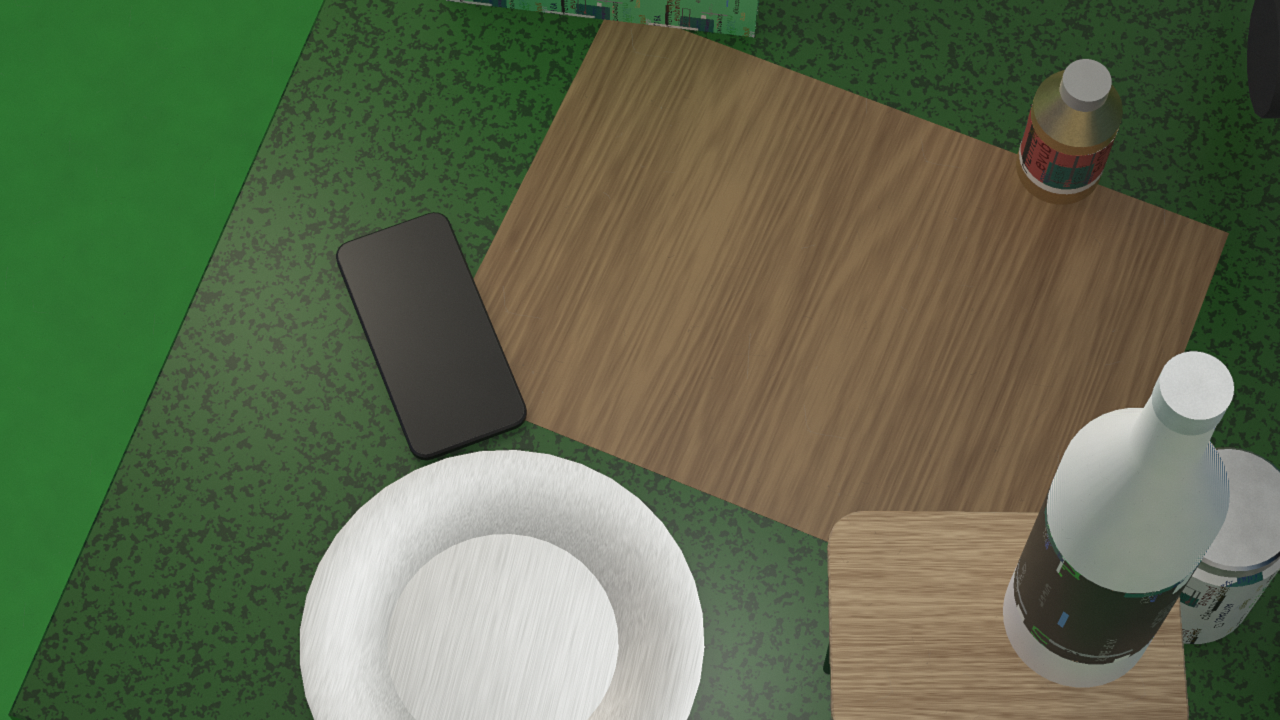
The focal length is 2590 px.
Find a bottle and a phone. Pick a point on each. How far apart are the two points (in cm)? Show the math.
Bottle: at (1122, 529), depth ≈ 112.6 cm
Phone: at (431, 336), depth ≈ 163.8 cm
Offset across the image ≈ 35.3 cm
Depth offset = 163.8 - 112.6 = 51.2 cm
Straight-line distance = sqrt(offset across the image^2 + depth offset^2) = sqrt(35.3^2 + 51.2^2) = 62.2 cm
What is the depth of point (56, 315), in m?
2.619
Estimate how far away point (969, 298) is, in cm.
166.0
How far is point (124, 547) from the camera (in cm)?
159.0
